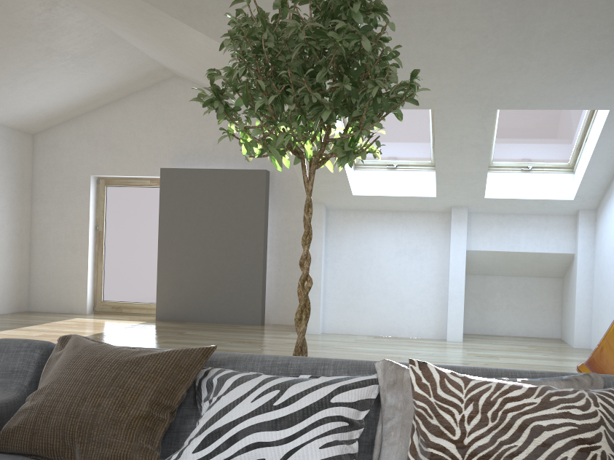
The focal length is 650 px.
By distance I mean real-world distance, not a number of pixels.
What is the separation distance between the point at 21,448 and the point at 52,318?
825cm

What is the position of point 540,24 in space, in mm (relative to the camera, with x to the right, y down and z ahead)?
(1847, -1625, 5081)

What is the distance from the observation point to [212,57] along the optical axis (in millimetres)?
6877

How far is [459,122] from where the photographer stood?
644cm

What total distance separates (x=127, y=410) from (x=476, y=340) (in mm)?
7066

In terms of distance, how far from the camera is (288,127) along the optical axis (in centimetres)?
224

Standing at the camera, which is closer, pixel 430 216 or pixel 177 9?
pixel 177 9

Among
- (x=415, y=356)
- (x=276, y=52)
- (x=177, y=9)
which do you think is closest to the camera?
(x=276, y=52)

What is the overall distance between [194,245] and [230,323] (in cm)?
126

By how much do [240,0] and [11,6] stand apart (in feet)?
19.1

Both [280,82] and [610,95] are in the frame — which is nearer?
[280,82]

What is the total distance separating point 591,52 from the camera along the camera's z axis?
5274 millimetres

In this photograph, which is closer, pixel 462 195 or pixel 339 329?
pixel 462 195

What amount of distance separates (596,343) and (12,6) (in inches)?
294

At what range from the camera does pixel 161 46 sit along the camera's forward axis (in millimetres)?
7778

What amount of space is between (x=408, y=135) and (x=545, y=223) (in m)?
2.17

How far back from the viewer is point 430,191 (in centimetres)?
797

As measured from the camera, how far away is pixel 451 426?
1.45 metres

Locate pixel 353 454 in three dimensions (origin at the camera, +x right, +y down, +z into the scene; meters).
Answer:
(0.12, 0.57, 1.61)

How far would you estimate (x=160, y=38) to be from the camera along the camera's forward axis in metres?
7.12

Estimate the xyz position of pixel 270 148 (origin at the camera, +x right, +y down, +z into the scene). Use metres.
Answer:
(-0.12, -0.28, 2.24)

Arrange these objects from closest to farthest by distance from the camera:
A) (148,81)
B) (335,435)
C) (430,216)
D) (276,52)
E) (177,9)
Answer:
(335,435), (276,52), (177,9), (430,216), (148,81)

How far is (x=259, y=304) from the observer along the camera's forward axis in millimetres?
9344
